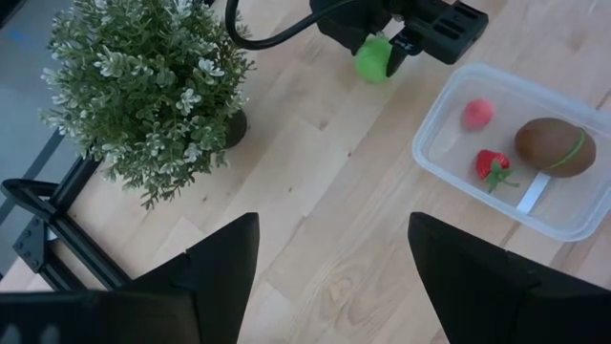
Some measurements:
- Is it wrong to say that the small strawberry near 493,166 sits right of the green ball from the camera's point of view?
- No
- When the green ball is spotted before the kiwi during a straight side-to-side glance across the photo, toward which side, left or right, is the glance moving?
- Right
